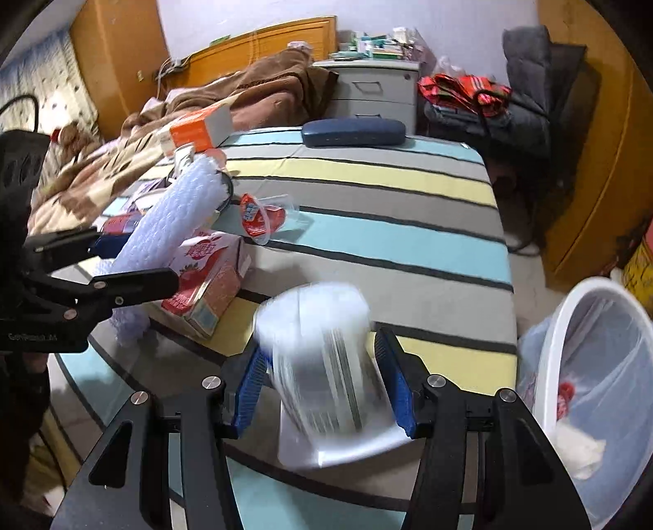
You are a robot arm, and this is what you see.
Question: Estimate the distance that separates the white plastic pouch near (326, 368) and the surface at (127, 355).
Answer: 6.7 inches

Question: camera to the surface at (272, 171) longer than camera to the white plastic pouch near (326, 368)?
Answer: yes

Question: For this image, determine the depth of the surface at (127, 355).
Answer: 5.7 inches

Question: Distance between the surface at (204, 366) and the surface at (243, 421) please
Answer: 3.7 inches

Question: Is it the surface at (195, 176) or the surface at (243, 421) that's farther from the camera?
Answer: the surface at (195, 176)

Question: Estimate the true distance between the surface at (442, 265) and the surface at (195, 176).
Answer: 7.0 inches

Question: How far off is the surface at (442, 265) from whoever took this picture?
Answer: 6.9 inches

